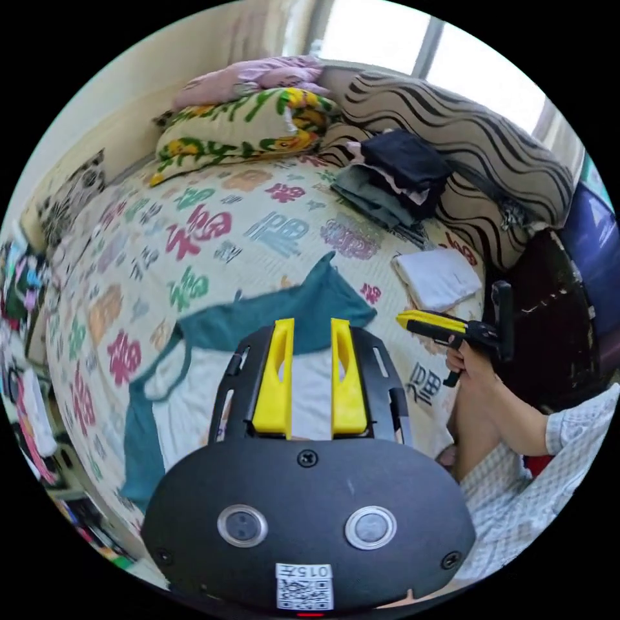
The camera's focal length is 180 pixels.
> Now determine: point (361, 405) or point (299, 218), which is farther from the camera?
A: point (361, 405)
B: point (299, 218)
B
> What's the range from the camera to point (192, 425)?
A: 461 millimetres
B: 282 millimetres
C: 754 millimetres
B
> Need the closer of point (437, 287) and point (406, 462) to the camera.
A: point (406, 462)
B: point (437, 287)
A
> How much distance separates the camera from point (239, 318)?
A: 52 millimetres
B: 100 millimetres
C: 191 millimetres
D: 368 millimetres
D
